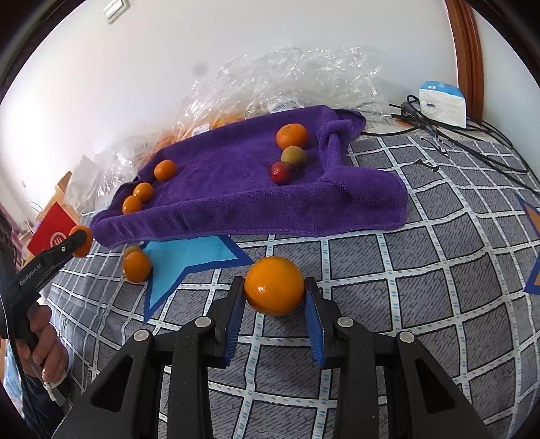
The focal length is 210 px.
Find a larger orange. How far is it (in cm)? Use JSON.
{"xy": [274, 288], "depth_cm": 10.1}
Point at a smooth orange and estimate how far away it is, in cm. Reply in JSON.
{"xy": [293, 134], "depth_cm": 23.2}
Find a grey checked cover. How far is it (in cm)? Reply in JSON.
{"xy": [447, 278], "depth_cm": 9.8}
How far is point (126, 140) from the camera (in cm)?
38.2
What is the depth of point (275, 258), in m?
0.115
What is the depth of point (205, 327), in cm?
7.3
